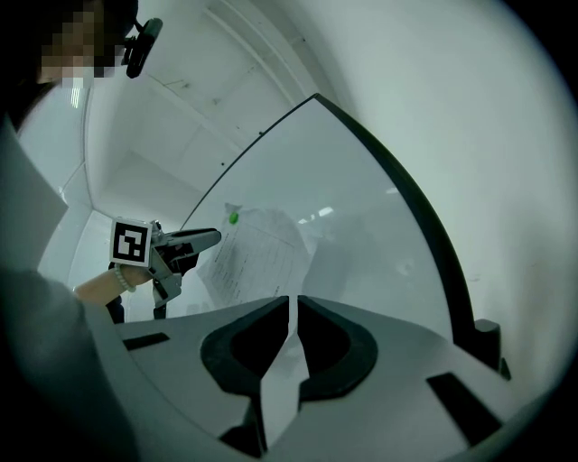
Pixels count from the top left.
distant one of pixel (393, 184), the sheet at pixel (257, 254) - the sheet at pixel (257, 254)
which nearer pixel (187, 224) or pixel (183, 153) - pixel (187, 224)
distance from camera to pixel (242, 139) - 2.009 meters
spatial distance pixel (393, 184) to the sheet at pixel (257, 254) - 0.200 meters
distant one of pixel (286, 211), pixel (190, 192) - pixel (190, 192)
